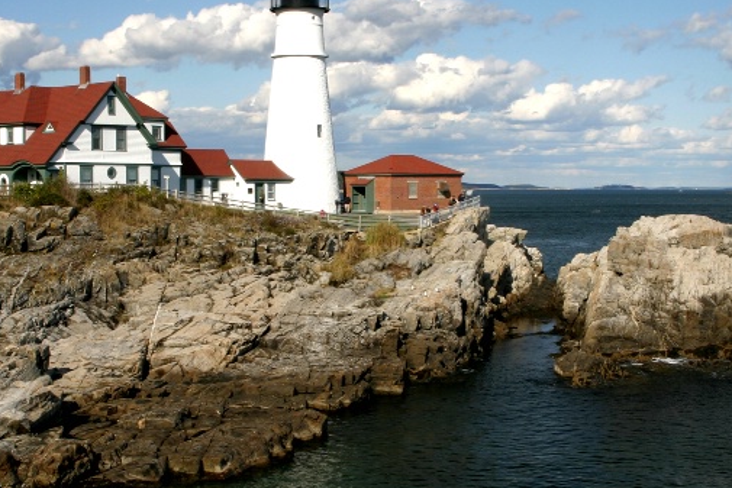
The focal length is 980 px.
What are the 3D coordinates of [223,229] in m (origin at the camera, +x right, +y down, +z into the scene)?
(-6.26, -0.64, 43.51)

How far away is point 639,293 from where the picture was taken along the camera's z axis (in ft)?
134

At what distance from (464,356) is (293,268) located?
8.31m

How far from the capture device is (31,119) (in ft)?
153

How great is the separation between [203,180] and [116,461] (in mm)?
26420

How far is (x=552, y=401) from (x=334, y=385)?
746 cm

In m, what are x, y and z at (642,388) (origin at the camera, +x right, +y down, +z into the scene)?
(9.74, 5.10, 34.27)

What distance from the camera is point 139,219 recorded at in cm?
4294

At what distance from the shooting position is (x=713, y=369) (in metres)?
36.6

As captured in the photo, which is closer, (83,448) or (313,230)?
(83,448)

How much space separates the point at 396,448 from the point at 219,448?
517 cm

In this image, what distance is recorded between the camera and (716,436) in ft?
94.0

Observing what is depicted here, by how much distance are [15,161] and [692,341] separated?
101ft

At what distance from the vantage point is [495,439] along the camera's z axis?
28.9m

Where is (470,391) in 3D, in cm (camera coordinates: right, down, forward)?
(370, 524, 3465)

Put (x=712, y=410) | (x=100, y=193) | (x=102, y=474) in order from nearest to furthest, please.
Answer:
(x=102, y=474), (x=712, y=410), (x=100, y=193)

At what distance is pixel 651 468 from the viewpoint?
1026 inches

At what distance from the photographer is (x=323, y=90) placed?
4974cm

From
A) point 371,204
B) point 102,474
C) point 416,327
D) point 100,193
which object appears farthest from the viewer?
point 371,204

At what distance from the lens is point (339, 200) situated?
53.3 metres

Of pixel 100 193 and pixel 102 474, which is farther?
pixel 100 193

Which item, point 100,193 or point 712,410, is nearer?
point 712,410

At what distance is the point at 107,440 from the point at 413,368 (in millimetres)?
12896
